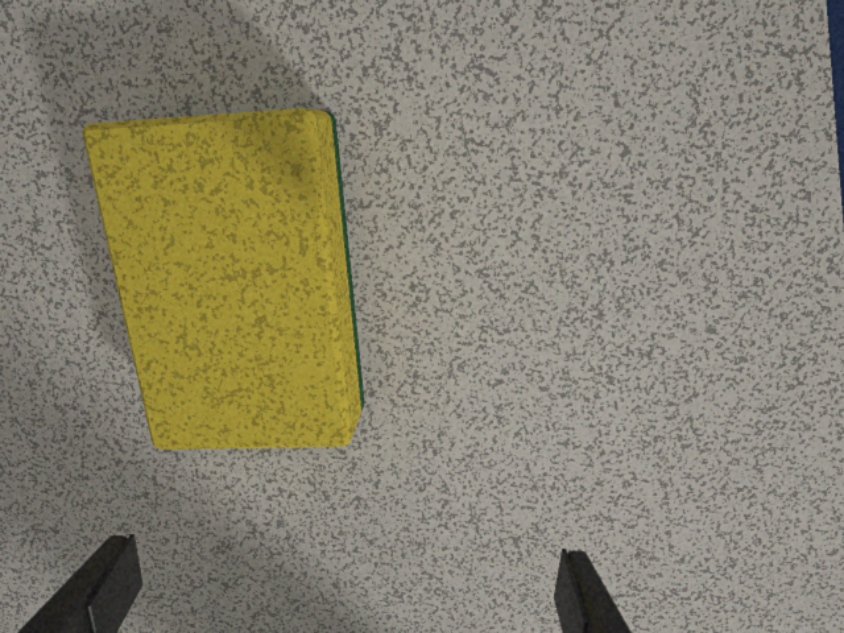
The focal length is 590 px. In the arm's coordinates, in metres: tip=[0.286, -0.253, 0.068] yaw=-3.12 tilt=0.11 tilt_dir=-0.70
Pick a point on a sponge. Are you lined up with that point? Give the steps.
Sponge: at (234, 276)
Spot straight below the gripper: (401, 376)
Gap right in the picture ≈ -0.048 m
Gap up in the picture ≈ 0.041 m
Picture right, in the arm's axes = (cos(yaw), sin(yaw)) = (cos(-3.12), sin(-3.12)) = (-1.000, -0.022)
Picture up, in the arm's axes = (-sin(yaw), cos(yaw)) = (0.022, -1.000)
Move = gap right · picture right + gap up · picture up = -0.048 · (-1.000, -0.022) + 0.041 · (0.022, -1.000) = (0.049, -0.040) m
Goal = tip + move = (0.286, -0.253) + (0.049, -0.040) = (0.335, -0.293) m
Distance to move = √(0.049² + (-0.040)²) = 0.063 m
Lined up (within 0.02 m)? 0.063 ≥ 0.02, so no
